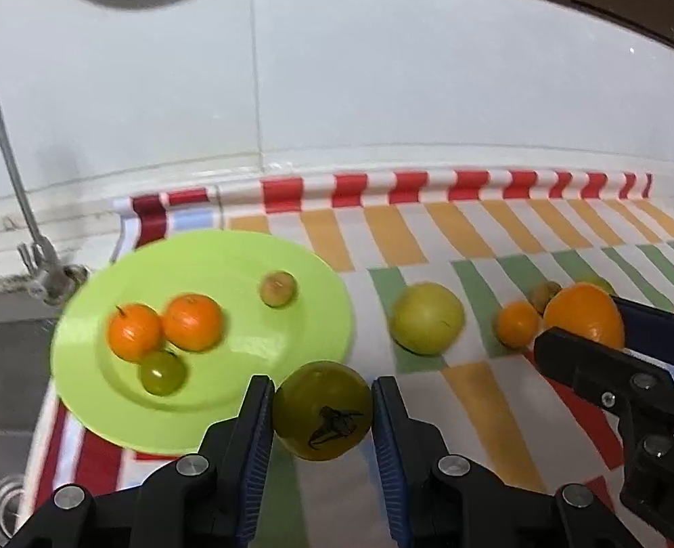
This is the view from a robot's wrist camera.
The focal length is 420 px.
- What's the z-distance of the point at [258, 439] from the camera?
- 3.6in
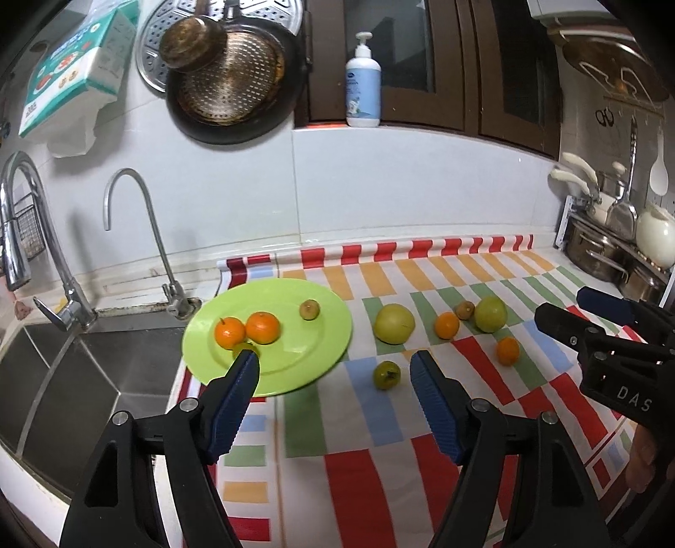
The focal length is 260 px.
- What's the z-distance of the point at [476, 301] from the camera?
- 14.6in
